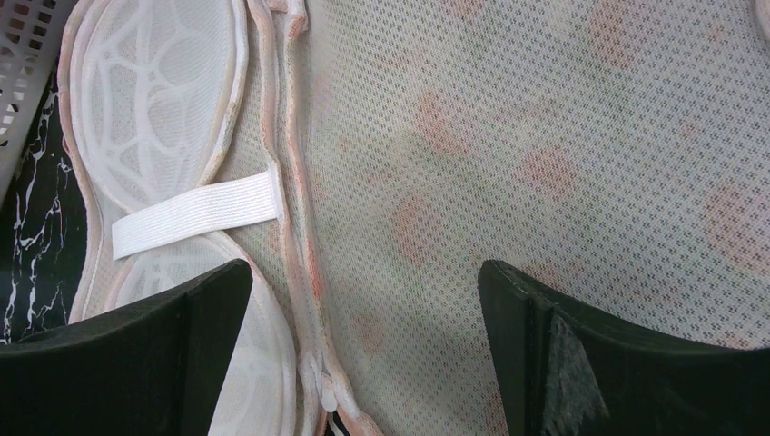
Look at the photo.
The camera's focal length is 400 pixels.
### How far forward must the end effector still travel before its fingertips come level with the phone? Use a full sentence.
No phone in view, so I can't say.

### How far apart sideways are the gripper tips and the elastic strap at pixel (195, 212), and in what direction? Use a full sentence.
The left/right displacement of the elastic strap at pixel (195, 212) relative to the tool tip is 0.083 m left.

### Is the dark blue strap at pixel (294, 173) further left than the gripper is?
This image doesn't seem to have a dark blue strap in it.

